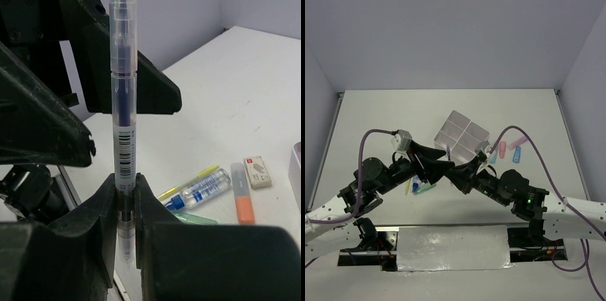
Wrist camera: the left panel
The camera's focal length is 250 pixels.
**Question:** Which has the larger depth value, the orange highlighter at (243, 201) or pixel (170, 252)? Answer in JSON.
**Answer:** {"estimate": "orange highlighter at (243, 201)"}

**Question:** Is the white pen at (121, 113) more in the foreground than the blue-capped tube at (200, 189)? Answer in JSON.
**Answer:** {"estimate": true}

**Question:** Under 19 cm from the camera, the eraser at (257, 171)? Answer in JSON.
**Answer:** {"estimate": false}

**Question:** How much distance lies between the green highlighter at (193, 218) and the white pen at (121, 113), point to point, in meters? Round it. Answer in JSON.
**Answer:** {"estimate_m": 0.35}

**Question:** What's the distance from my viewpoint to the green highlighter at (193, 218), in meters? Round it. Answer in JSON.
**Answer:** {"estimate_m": 0.41}

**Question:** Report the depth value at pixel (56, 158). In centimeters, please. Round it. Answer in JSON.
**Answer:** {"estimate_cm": 9}

